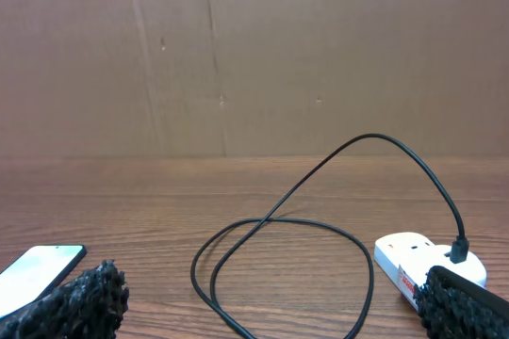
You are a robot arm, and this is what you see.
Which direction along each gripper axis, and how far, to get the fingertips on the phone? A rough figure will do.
28 cm left, 18 cm down and 18 cm forward, relative to the hand.
